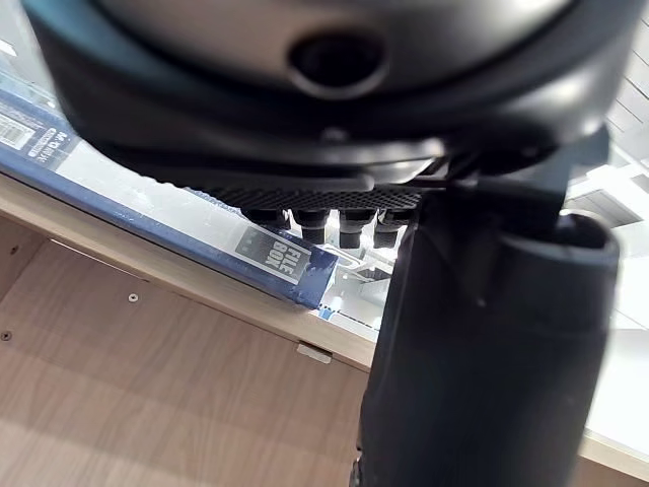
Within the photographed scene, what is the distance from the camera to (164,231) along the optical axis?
6.13 inches

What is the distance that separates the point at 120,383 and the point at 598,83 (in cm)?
48.9

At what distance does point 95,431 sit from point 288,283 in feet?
1.223

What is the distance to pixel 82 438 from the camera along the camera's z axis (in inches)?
13.72

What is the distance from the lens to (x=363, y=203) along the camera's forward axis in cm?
8.5

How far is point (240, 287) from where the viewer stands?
173mm

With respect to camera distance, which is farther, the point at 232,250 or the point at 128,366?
the point at 128,366

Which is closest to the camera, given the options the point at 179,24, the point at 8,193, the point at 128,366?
the point at 179,24

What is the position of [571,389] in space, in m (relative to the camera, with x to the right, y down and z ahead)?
(0.034, 0.019, 0.044)

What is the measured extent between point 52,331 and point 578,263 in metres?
0.513

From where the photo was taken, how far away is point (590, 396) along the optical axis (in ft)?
0.147

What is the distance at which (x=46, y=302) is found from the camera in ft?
1.232

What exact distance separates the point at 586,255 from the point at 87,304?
503 mm

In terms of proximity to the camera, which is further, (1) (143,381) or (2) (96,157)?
(1) (143,381)

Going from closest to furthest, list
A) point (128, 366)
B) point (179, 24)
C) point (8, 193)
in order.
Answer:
point (179, 24) < point (8, 193) < point (128, 366)

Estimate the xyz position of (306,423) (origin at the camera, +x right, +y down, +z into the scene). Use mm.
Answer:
(-44, 232, 431)

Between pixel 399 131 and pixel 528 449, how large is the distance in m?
0.053

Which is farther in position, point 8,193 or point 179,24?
point 8,193

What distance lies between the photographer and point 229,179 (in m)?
0.060

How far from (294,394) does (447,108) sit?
17.92 inches

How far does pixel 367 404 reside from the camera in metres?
0.072

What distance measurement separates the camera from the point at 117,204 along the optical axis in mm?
153

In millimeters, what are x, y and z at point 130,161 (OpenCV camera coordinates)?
(-39, -18, 56)
